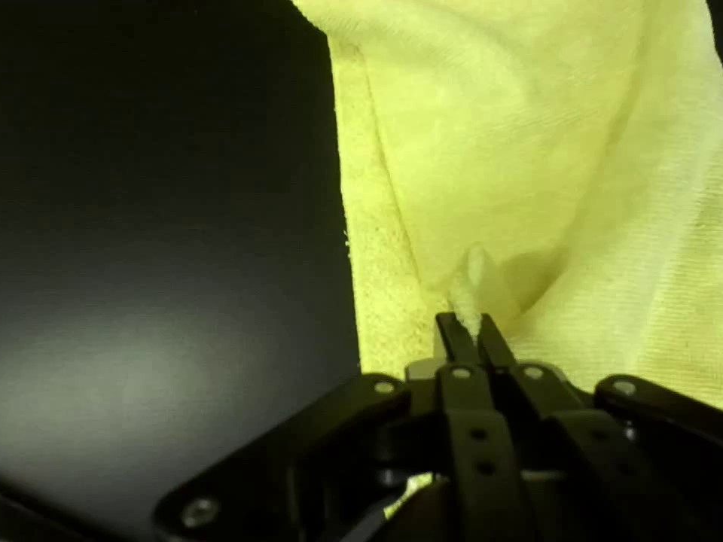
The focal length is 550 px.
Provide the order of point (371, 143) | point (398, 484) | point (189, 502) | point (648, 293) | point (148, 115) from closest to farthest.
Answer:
point (189, 502) < point (398, 484) < point (648, 293) < point (371, 143) < point (148, 115)

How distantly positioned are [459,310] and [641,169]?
88mm

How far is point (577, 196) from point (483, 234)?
40mm

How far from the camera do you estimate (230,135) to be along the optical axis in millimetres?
275

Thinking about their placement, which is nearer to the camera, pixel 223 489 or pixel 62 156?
pixel 223 489

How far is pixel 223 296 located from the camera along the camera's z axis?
0.267m

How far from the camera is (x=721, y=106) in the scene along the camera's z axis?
0.676 feet

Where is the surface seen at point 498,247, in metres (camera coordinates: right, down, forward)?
(0.054, -0.009, 0.216)

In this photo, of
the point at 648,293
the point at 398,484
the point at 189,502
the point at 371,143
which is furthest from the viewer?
the point at 371,143

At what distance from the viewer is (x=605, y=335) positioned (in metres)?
0.186

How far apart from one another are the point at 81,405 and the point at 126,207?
0.334 ft

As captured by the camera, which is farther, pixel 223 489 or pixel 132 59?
pixel 132 59

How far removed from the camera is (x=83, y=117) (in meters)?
0.293

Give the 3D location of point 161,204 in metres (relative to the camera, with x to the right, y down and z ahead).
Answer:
(-0.101, -0.034, 0.279)

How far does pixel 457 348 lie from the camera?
145 mm

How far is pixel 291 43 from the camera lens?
27.3 cm

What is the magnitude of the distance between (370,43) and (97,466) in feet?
0.786

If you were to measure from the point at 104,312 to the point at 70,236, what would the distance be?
0.045 meters

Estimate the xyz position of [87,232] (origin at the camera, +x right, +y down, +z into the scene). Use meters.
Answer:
(-0.141, -0.020, 0.286)

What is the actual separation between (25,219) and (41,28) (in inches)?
4.17

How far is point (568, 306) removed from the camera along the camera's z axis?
0.187 m

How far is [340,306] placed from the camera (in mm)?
252
